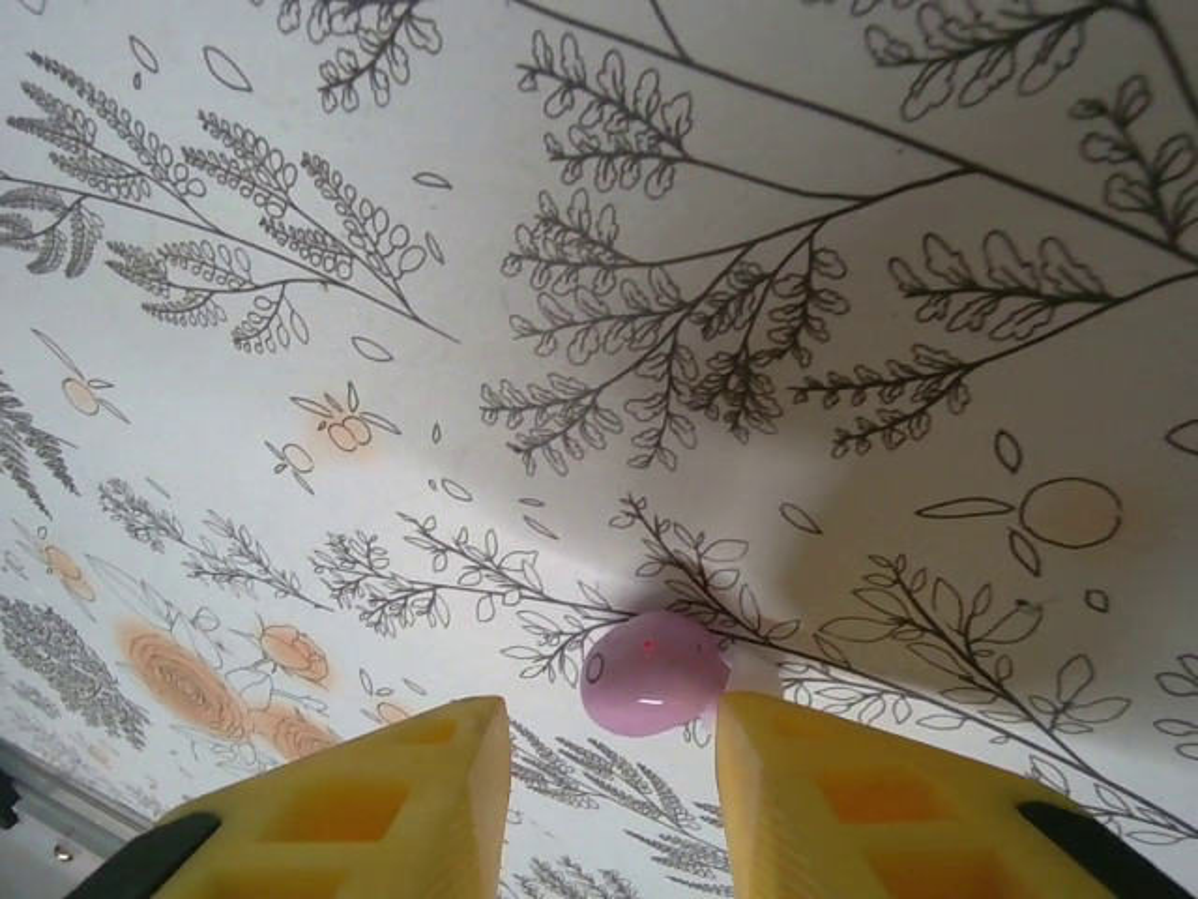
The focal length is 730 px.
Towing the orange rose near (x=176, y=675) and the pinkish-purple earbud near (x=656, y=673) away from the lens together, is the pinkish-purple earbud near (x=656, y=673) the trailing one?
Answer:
Yes.
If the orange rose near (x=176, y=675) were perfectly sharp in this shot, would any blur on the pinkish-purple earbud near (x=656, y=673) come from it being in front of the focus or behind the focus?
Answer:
In front of the focus.
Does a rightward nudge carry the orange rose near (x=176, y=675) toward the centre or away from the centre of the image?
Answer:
Toward the centre.
